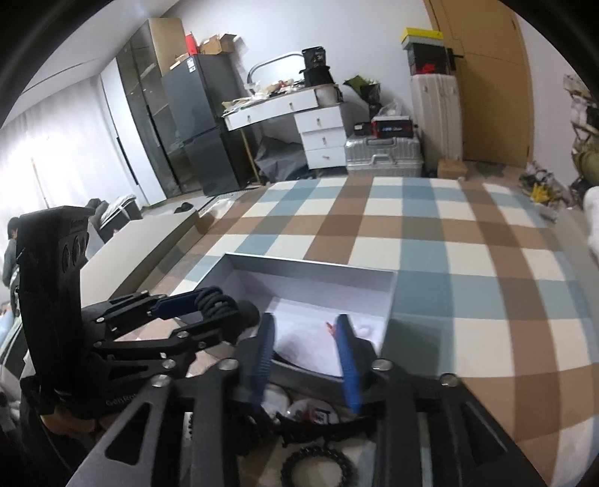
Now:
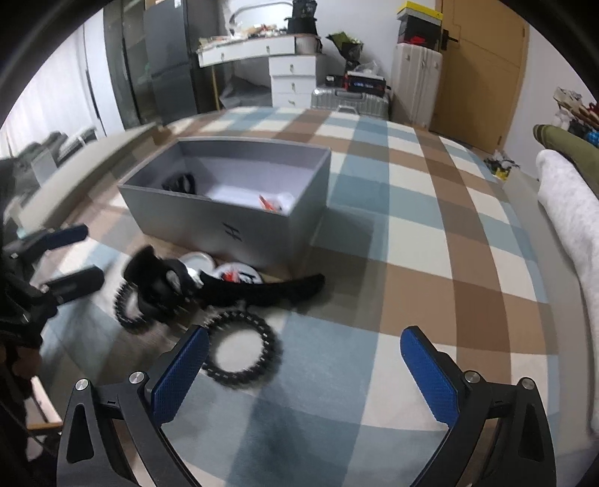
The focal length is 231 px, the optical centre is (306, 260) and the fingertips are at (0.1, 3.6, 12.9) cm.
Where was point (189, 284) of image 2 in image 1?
[266, 420]
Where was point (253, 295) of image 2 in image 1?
[332, 433]
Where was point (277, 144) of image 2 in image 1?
[342, 267]
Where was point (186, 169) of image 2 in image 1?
[241, 284]
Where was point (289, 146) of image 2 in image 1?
[356, 270]
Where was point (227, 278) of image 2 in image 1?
[303, 415]
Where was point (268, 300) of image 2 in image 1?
[346, 435]
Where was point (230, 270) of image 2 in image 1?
[306, 407]
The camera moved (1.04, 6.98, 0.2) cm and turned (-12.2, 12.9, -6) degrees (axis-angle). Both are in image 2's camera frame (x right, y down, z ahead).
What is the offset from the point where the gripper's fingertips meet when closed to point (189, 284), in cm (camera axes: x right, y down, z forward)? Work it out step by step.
In image 1: (266, 420)
Lens distortion: too large to triangulate
Estimated depth ≈ 14.4 cm
Right of the camera ≈ -8.0 cm
Down from the camera ≈ 1.6 cm
From the fingertips = (right, down, depth) - fingertips = (-8.0, 1.6, 14.4) - (0.1, 3.6, 12.9) = (-8.1, -2.0, 1.5) cm
Between the fingers? no
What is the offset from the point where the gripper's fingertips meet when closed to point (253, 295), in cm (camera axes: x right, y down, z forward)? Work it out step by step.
In image 1: (332, 433)
Lens distortion: too large to triangulate
Estimated depth ≈ 14.8 cm
Right of the camera = (x - centre x) × depth / focal length = (253 - 306) × 14.8 / 231 = -3.4 cm
Down from the camera = (y - centre y) × depth / focal length = (295 - 260) × 14.8 / 231 = 2.2 cm
From the fingertips = (right, down, depth) - fingertips = (-3.4, 2.2, 14.8) - (0.1, 3.6, 12.9) = (-3.5, -1.4, 1.9) cm
Between the fingers? no
